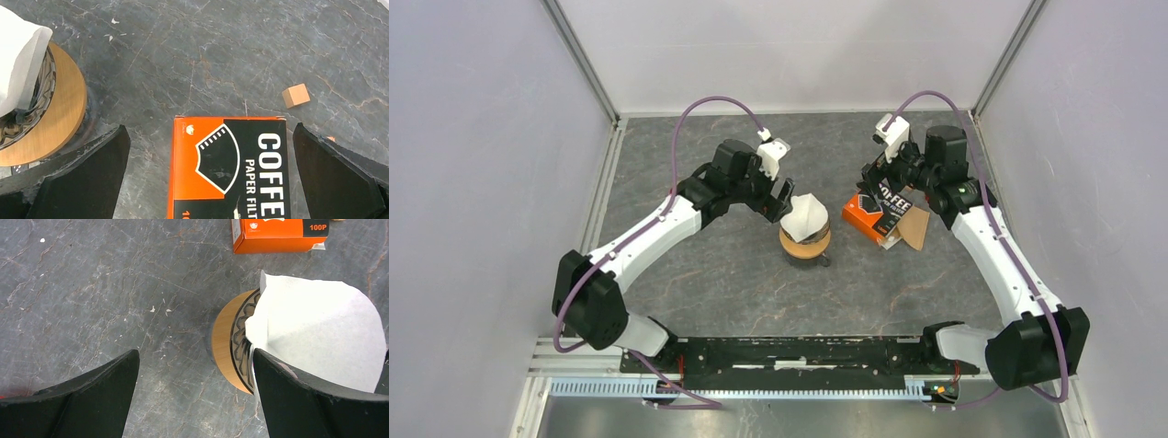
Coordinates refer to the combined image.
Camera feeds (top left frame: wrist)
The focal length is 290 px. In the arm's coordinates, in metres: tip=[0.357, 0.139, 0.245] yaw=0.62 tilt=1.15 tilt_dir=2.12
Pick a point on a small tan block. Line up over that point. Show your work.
Small tan block: at (296, 96)
Going straight down, the gripper lands at: (184, 156)
Error right in the picture ≈ 0.149 m
Error up in the picture ≈ 0.083 m
Picture right, in the arm's axes = (cos(yaw), sin(yaw)) = (cos(0.62), sin(0.62)) = (0.814, 0.581)
Picture up, in the arm's axes = (-sin(yaw), cos(yaw)) = (-0.581, 0.814)
Move = error right × picture right + error up × picture up = 0.149 × (0.814, 0.581) + 0.083 × (-0.581, 0.814) = (0.073, 0.154) m
New position = tip + move = (0.357, 0.139) + (0.073, 0.154) = (0.430, 0.293) m
Length of the move = √(0.073² + 0.154²) = 0.170 m
Lined up before the move (within 0.02 m)? 0.170 ≥ 0.02, so no
